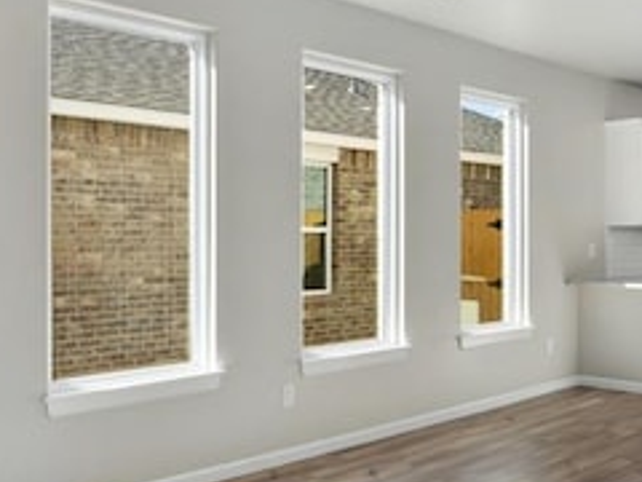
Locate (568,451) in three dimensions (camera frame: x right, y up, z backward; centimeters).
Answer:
(145, -123, -478)

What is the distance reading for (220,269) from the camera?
424 centimetres

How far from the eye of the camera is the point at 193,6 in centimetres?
415

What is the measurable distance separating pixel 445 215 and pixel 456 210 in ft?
0.38

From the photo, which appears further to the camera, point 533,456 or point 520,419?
point 520,419

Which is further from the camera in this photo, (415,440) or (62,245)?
(415,440)

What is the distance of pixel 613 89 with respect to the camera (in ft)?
23.6

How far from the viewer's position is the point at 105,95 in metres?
3.99

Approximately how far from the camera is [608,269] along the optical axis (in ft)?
23.4

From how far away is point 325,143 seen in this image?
4944mm

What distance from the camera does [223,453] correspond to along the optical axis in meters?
4.28

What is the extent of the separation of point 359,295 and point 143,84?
1.90m

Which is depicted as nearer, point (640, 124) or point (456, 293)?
point (456, 293)

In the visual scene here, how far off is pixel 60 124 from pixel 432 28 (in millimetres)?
2690

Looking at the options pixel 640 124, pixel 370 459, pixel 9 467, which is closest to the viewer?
pixel 9 467

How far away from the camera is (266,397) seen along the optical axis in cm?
447

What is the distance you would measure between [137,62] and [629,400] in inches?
173

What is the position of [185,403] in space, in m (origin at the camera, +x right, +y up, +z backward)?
(-0.66, -0.80, -4.11)

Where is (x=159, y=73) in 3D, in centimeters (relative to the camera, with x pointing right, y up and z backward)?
(-81, 84, -419)

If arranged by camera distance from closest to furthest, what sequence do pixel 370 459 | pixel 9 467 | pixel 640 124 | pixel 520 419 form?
pixel 9 467
pixel 370 459
pixel 520 419
pixel 640 124

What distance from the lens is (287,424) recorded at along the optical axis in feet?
15.0

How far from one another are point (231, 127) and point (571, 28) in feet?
8.30

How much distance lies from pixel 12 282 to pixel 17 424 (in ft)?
1.97
